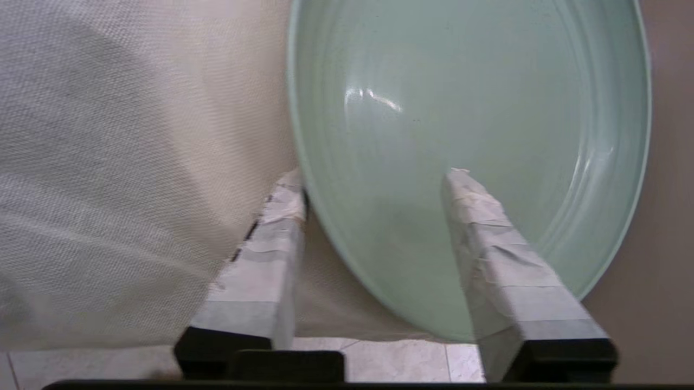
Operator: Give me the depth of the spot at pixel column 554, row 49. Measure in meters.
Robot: The depth of the spot at pixel column 554, row 49 is 0.194 m.
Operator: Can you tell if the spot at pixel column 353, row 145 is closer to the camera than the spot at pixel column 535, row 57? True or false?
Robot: True
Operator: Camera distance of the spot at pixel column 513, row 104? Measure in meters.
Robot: Judging by eye, the spot at pixel column 513, row 104 is 0.190 m from the camera.
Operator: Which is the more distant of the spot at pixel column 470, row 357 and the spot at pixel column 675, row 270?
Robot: Comparing the spot at pixel column 675, row 270 and the spot at pixel column 470, row 357, the more distant object is the spot at pixel column 470, row 357.
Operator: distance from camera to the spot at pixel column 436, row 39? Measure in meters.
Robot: The spot at pixel column 436, row 39 appears at a camera distance of 0.172 m.
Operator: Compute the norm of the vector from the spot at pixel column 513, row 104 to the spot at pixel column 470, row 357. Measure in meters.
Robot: The 3D distance between the spot at pixel column 513, row 104 and the spot at pixel column 470, row 357 comes to 0.802 m.
